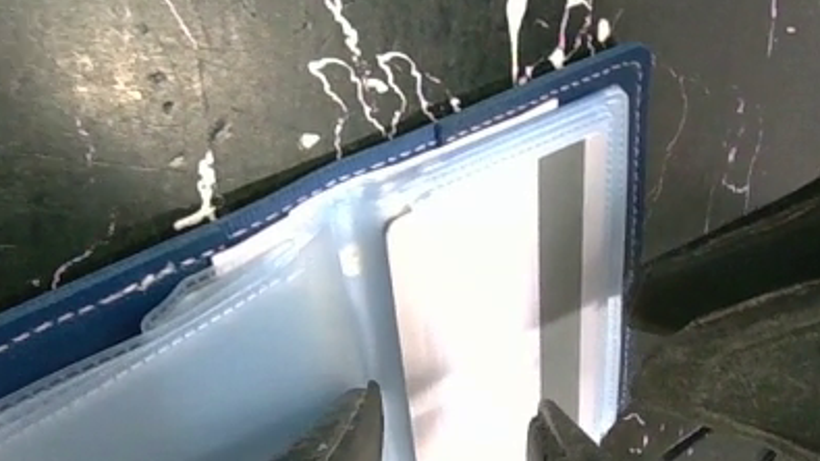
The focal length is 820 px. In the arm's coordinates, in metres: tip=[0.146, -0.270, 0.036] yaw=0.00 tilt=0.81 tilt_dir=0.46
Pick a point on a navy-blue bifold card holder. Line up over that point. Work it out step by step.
Navy-blue bifold card holder: pixel (449, 264)
Spot straight below the gripper: (406, 385)
Error right in the picture: about 0.012 m
Error up in the picture: about 0.022 m
Picture right, in the arm's axes = (cos(yaw), sin(yaw)) = (cos(0.00), sin(0.00)) = (1.000, 0.000)
Picture up, in the arm's axes = (-sin(yaw), cos(yaw)) = (0.000, 1.000)
Move = error right * picture right + error up * picture up = 0.012 * (1.000, 0.000) + 0.022 * (0.000, 1.000) = (0.012, 0.022) m
New position = tip + move = (0.146, -0.270) + (0.012, 0.022) = (0.158, -0.248) m
Distance to move = sqrt(0.012^2 + 0.022^2) = 0.025 m
Lined up already (within 0.02 m)? 0.025 >= 0.02, so no
